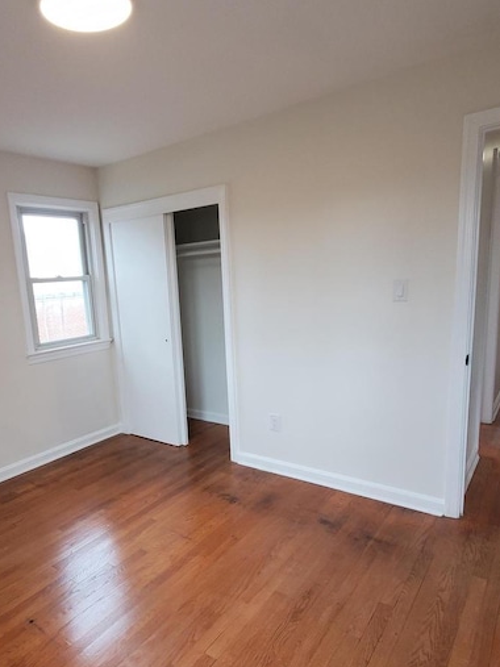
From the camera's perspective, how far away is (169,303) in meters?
3.74

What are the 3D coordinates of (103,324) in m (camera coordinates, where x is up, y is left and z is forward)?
(0.08, 1.41, 4.07)

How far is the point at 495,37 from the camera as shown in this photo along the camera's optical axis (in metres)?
2.37

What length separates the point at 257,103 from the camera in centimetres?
283

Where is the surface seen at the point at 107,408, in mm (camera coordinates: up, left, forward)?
(-742, 1408, 4133)

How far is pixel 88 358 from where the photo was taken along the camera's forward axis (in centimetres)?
393

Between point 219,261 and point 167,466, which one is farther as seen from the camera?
point 219,261

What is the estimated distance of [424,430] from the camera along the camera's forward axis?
9.18ft

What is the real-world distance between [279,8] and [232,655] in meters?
2.57

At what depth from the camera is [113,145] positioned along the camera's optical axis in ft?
10.9

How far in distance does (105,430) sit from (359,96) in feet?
10.9

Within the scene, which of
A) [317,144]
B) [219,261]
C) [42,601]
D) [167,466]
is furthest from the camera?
[219,261]

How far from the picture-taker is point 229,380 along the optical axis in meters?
3.46

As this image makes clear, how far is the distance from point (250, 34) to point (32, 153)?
2133 millimetres

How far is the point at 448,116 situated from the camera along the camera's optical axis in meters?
2.55

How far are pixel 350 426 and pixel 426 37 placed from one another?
212cm

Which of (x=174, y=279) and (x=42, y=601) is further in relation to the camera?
(x=174, y=279)

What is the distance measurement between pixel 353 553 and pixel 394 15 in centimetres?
252

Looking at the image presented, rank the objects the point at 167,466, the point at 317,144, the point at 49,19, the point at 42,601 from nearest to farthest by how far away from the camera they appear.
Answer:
the point at 49,19 < the point at 42,601 < the point at 317,144 < the point at 167,466

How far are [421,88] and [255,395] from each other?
211 cm

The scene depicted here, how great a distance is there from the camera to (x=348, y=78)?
8.64 feet

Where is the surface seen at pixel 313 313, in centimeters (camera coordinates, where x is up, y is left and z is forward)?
(12, -39, 306)

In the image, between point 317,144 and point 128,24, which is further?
point 317,144
